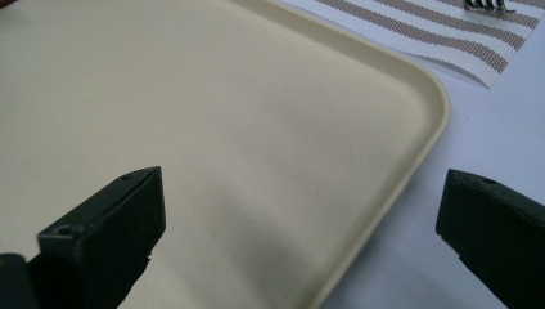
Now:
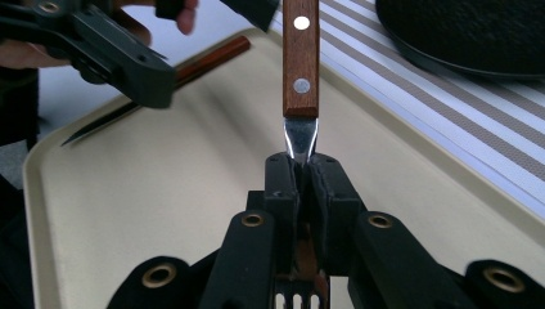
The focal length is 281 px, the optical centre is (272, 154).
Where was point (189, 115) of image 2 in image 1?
[24, 24]
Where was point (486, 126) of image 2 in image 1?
out of view
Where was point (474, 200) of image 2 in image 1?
[290, 32]
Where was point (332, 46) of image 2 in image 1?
out of view
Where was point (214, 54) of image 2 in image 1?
out of view
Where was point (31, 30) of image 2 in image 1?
out of view
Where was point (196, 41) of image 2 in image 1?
out of view
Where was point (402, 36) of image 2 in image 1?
out of view
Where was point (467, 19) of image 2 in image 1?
out of view
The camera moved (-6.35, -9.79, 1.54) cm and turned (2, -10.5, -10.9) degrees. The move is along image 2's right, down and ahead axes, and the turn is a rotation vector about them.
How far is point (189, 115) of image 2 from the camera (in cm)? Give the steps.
Match in image 1: (24, 24)
Lens distortion: small
With the camera's turn undone = (24, 24) rotated by (-2, 10.5, 10.9) degrees = (129, 16)
Parallax in y = 16 - 115 = -99 px
Pixels from centre = 16 - 154 = -138 px
Depth = (focal length * move down - pixels from centre * move ahead) / parallax = (281 * (-9.79) - (-138) * 1.54) / (-99) = (-2750.99 - (-212.52)) / (-99) = -2538.47 / (-99) = 25.6 cm
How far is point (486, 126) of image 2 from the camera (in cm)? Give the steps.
Match in image 1: out of view, so can't triangulate
Depth by eye: about 20.1 cm
